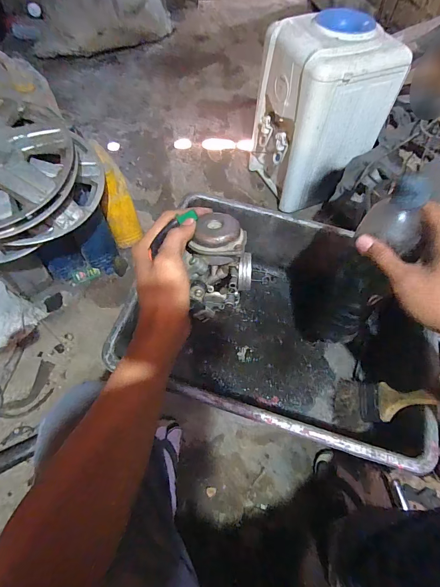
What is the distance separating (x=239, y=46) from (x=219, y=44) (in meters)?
0.110

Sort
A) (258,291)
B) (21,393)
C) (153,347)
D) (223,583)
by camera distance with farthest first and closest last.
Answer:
(21,393) > (223,583) > (258,291) > (153,347)

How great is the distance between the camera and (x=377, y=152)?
1025 mm

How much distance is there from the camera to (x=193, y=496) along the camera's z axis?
0.700 metres

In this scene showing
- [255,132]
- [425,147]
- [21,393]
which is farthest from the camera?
[255,132]

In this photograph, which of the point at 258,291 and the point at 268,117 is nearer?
the point at 258,291

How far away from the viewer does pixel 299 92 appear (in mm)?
851

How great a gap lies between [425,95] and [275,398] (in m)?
1.114

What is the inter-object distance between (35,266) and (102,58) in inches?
53.22

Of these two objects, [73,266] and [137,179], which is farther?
[137,179]

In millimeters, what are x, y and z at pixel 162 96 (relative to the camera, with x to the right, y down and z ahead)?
(-269, -921, 1500)

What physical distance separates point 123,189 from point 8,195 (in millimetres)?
312

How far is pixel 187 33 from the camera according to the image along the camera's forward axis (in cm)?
174.4

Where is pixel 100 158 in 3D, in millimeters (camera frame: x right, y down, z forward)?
(-305, -345, 819)

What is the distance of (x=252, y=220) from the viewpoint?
51.3 centimetres

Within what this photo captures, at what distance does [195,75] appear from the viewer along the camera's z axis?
1.601 meters

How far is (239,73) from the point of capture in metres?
1.575

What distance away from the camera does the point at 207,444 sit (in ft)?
2.471

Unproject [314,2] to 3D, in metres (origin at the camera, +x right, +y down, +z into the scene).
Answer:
(0.576, -1.772, 1.949)

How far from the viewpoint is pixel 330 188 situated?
112.1 centimetres

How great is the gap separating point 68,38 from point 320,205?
4.758 feet

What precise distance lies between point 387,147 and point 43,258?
1.094 metres

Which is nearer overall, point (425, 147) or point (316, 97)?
point (316, 97)
